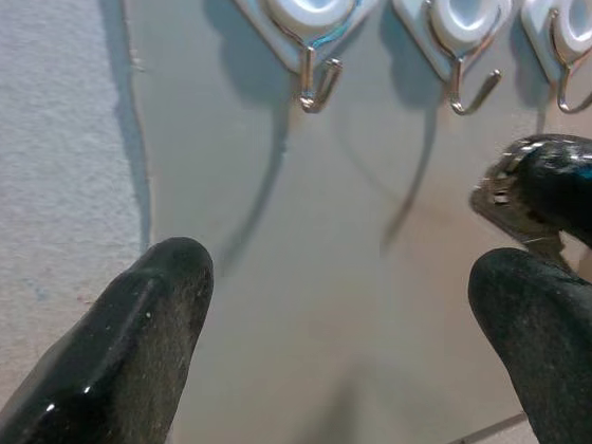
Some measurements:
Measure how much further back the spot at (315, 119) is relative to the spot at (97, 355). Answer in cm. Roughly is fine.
9cm

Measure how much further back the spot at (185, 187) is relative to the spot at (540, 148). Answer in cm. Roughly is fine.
4cm

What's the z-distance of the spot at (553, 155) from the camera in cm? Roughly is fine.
10cm

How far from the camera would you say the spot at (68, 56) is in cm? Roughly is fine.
12cm

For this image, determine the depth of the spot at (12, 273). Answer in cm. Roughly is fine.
12cm

